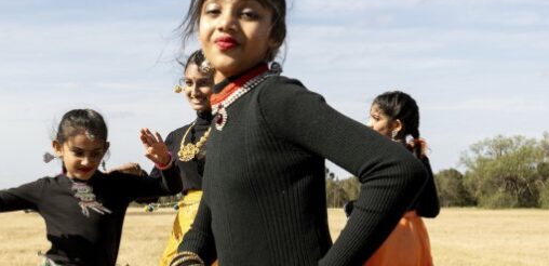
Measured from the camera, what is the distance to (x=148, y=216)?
2168 inches

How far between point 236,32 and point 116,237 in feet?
11.7

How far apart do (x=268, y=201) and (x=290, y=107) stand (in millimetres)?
276

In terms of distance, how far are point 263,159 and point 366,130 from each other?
12.4 inches

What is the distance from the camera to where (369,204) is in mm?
2370

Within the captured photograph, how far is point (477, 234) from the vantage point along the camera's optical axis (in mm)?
32556

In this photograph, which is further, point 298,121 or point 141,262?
point 141,262

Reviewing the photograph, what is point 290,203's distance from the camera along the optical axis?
252 cm

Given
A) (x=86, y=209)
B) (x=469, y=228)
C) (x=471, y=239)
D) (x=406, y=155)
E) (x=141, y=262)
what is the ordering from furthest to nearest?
(x=469, y=228) > (x=471, y=239) > (x=141, y=262) > (x=86, y=209) > (x=406, y=155)

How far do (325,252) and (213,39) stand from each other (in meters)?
0.72

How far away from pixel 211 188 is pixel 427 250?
3529 mm

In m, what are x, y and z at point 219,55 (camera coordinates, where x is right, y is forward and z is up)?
(-0.17, 2.71, 0.23)

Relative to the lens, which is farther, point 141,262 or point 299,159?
point 141,262

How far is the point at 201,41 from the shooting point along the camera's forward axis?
110 inches

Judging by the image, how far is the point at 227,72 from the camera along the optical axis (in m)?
2.75

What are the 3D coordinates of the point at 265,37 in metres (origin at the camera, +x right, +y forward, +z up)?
(-0.03, 2.74, 0.29)

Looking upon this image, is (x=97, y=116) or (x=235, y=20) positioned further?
(x=97, y=116)

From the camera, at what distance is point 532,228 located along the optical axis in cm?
3826

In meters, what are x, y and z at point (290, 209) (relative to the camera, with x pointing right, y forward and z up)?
(0.04, 2.52, -0.21)

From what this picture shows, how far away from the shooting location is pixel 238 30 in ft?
8.89

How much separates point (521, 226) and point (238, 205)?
131 feet

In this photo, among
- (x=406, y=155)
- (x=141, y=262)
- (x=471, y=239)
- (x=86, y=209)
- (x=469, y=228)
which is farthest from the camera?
(x=469, y=228)

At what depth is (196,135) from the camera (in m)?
6.30
